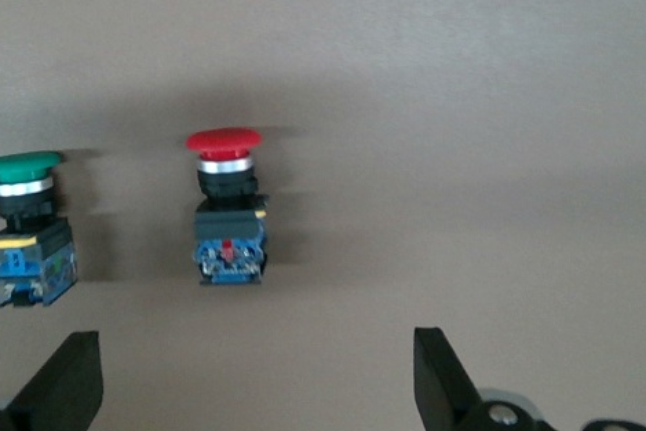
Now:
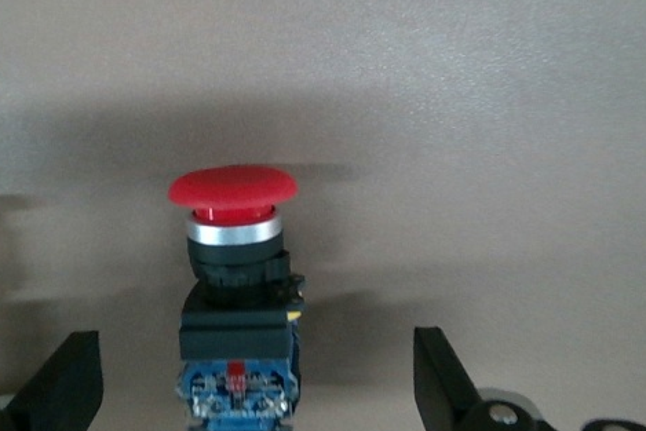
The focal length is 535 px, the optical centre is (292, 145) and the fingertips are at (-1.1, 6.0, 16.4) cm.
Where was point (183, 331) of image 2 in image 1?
[196, 223]
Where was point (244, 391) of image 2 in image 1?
[232, 258]
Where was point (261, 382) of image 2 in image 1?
[241, 252]
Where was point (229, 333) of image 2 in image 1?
[222, 224]
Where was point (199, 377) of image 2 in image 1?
[205, 250]
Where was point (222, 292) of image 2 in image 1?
[218, 200]
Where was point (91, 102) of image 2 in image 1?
[137, 90]
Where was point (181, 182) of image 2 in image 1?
[193, 137]
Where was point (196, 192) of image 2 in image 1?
[201, 142]
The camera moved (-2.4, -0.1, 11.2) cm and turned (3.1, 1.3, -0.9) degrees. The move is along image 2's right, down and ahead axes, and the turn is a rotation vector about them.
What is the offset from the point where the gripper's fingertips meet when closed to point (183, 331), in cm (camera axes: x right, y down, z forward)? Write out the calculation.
Match in image 1: (196, 223)
Lens distortion: small
With the camera's turn undone = (196, 223) rotated by (-3.1, -1.3, 0.9) degrees = (181, 252)
Disparity in y = 252 - 331 = -79 px
Pixels from centre = 252 - 145 = 107 px
Depth = (focal length · move down - pixels from centre · move ahead) / disparity = (535 · (-0.1) - 107 · 11.2) / (-79) = (-53.5 - 1198.4) / (-79) = -1251.9 / (-79) = 15.8 cm
Right of the camera = (x - centre x) · depth / focal length = (183 - 292) · 15.8 / 535 = -3.2 cm
Down from the camera = (y - centre y) · depth / focal length = (331 - 145) · 15.8 / 535 = 5.5 cm
From the fingertips = (right, down, depth) - fingertips = (-3.2, 5.5, 15.8) - (-1.1, 6.0, 16.4) = (-2.1, -0.5, -0.6) cm
Between the fingers? maybe
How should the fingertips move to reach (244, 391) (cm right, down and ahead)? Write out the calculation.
Match in image 1: (232, 258)
Lens distortion: small
With the camera's turn undone = (232, 258) rotated by (-3.1, -1.3, 0.9) degrees = (217, 288)
Disparity in y = 288 - 391 = -103 px
Pixels from centre = 288 - 145 = 143 px
Depth = (focal length · move down - pixels from centre · move ahead) / disparity = (535 · (-0.1) - 143 · 11.2) / (-103) = (-53.5 - 1601.6) / (-103) = -1655.1 / (-103) = 16.1 cm
Right of the camera = (x - centre x) · depth / focal length = (244 - 292) · 16.1 / 535 = -1.4 cm
Down from the camera = (y - centre y) · depth / focal length = (391 - 145) · 16.1 / 535 = 7.4 cm
From the fingertips = (right, down, depth) - fingertips = (-1.4, 7.4, 16.1) - (-1.1, 6.0, 16.4) = (-0.3, 1.4, -0.3) cm
Between the fingers? maybe
